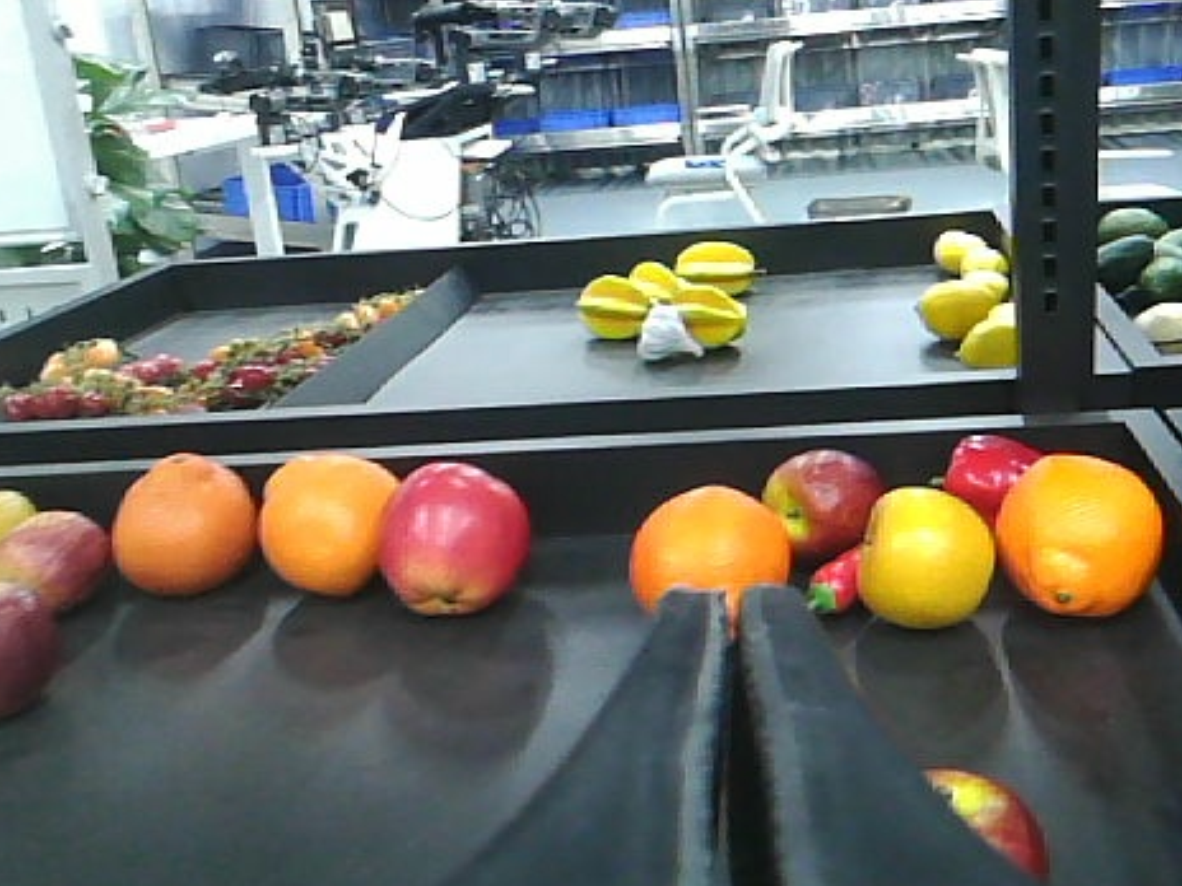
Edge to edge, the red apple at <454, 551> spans 9 cm.
